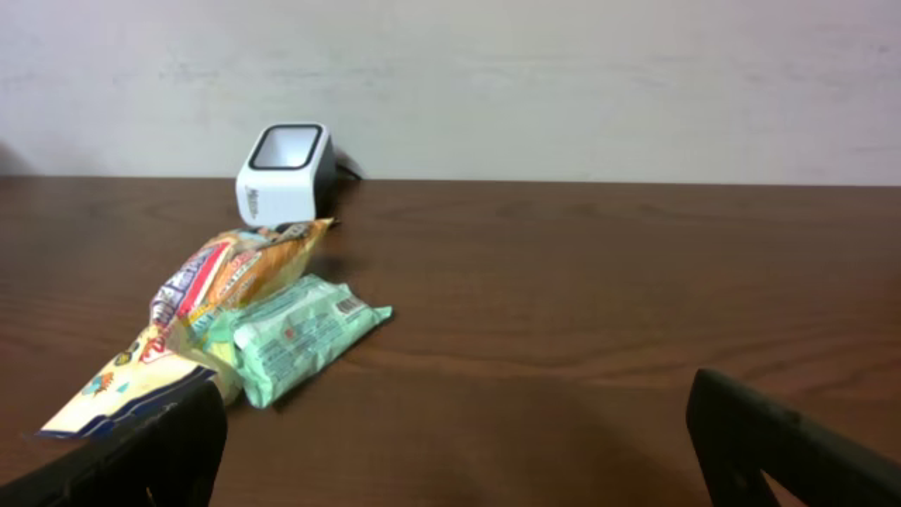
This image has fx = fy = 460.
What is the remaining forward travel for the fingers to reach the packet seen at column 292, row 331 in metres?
~0.188 m.
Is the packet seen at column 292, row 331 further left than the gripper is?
Yes.
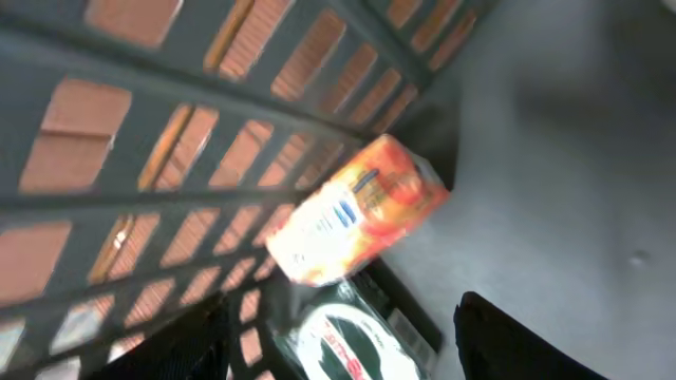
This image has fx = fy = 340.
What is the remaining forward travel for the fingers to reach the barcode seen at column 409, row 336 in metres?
~0.048 m.
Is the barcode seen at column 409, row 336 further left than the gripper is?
No.
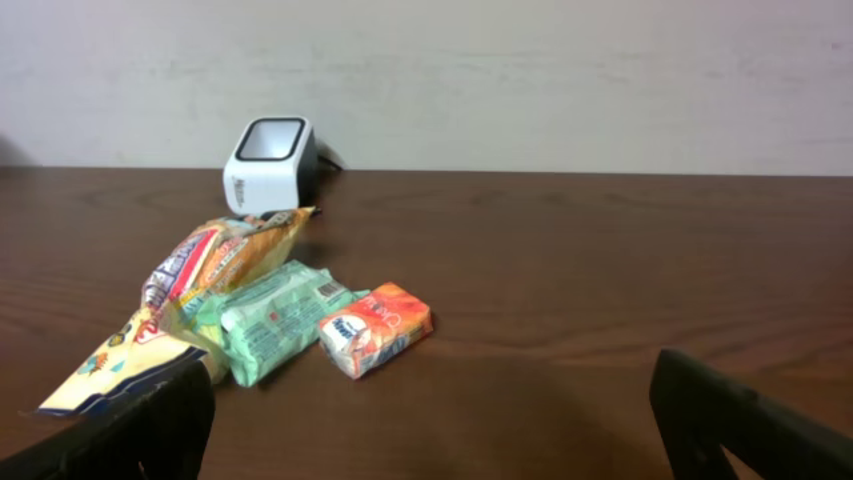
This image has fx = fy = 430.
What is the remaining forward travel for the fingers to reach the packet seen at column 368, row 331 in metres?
~0.174 m.
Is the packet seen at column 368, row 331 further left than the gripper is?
Yes.
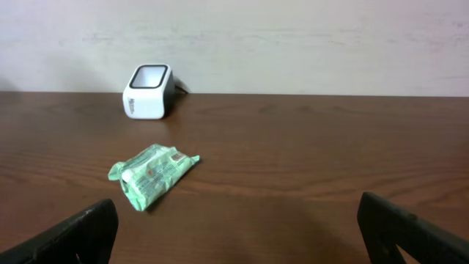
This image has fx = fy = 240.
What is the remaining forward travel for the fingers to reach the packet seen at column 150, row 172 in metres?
~0.187 m.
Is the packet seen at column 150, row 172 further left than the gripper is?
Yes.
